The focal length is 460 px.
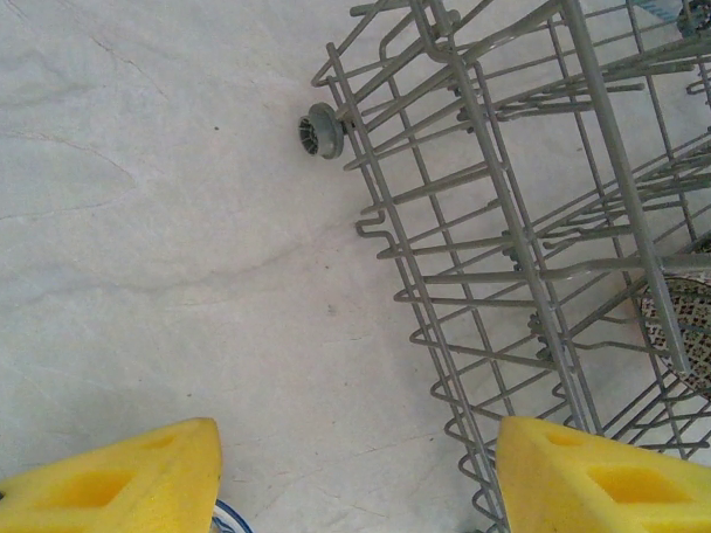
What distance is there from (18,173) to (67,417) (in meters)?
0.135

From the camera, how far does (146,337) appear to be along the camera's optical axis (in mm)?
267

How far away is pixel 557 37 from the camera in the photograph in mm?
417

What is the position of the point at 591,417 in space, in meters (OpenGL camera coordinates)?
(0.214, -0.138, -0.414)

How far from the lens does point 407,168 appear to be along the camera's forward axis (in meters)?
0.349

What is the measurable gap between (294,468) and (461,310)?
0.168 metres

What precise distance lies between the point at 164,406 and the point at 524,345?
0.281 m

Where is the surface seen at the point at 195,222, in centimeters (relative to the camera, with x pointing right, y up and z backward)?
(-9.8, 2.7, -28.3)

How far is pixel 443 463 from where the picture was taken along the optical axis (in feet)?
1.136

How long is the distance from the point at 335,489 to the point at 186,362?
132mm

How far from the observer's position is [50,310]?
248mm

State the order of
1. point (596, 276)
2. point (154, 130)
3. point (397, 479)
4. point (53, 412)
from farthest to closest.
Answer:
1. point (596, 276)
2. point (397, 479)
3. point (154, 130)
4. point (53, 412)

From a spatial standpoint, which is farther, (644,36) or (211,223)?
(644,36)

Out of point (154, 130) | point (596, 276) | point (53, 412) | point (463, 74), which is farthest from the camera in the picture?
point (596, 276)

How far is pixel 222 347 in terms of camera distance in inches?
11.19

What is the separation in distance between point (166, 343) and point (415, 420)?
18.4cm

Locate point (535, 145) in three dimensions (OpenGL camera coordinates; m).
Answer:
(0.160, 0.108, -0.408)

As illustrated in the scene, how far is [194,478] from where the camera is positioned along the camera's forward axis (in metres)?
0.079

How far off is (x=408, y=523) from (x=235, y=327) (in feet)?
0.627

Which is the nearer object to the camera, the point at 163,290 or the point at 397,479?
the point at 163,290

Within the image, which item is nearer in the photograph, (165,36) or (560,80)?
(165,36)

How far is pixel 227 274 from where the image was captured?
28.9cm

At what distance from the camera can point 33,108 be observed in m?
0.250
